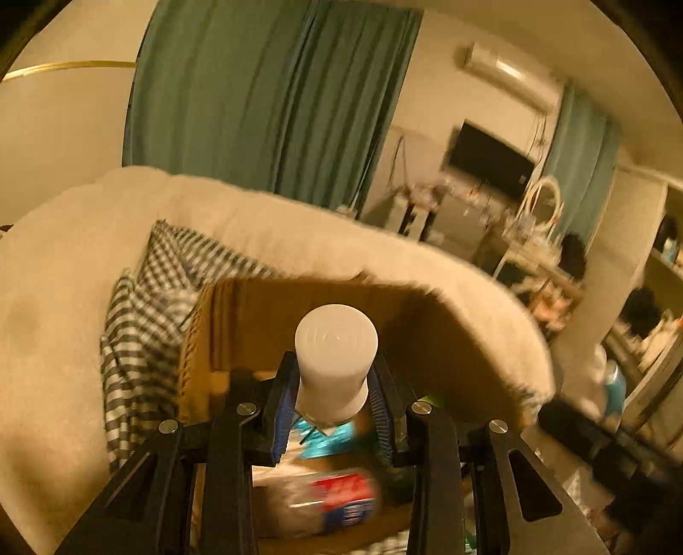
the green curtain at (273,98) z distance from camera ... 182.7 cm
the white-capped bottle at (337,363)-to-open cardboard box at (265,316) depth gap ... 19.1 cm
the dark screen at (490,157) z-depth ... 177.8 cm
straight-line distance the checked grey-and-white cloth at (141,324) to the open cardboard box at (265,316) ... 19.4 cm
